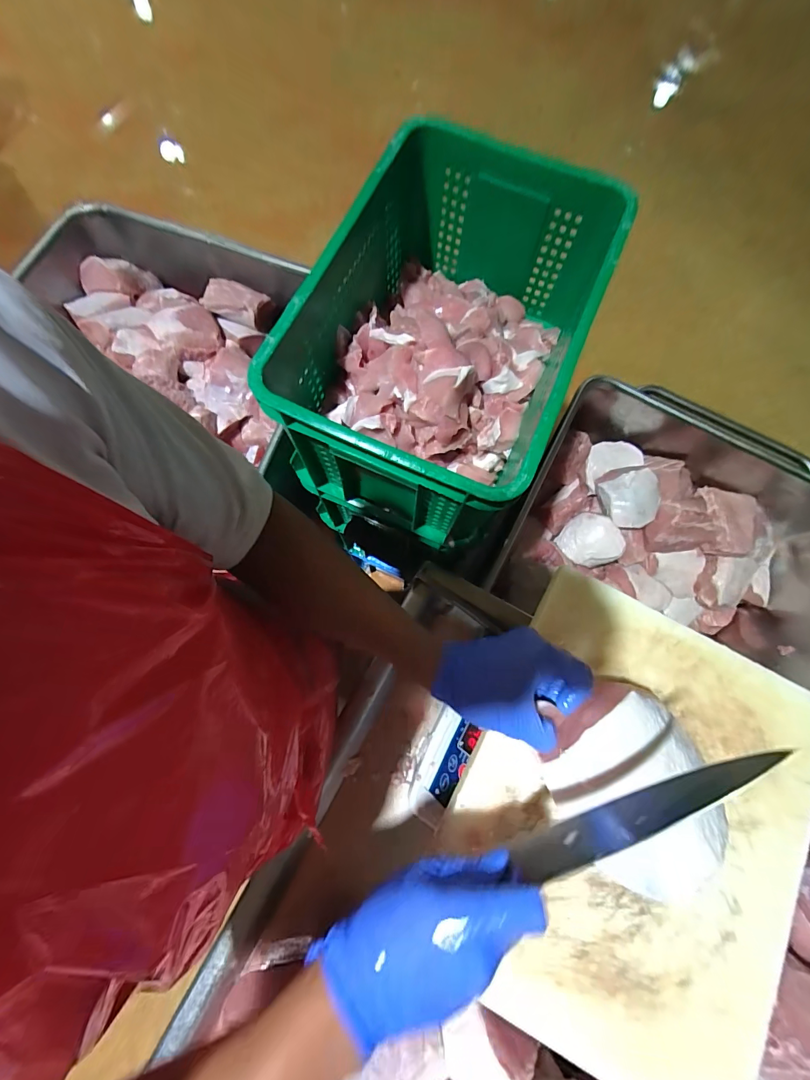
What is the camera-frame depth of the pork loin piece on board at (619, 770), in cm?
34.9
